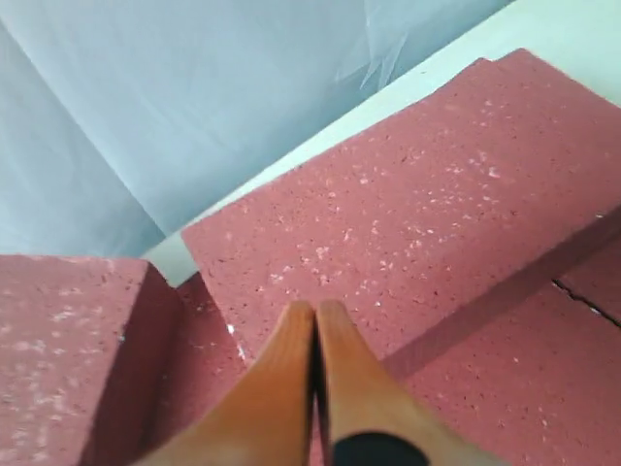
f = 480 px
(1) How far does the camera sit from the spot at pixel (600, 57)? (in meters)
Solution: 0.408 m
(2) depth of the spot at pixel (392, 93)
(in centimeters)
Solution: 43.3 cm
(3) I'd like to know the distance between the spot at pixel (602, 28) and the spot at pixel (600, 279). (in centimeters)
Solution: 28.5 cm
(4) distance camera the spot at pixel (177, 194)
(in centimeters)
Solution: 39.2 cm
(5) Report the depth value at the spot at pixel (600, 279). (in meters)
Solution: 0.255 m
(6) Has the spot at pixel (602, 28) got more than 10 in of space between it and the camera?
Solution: Yes
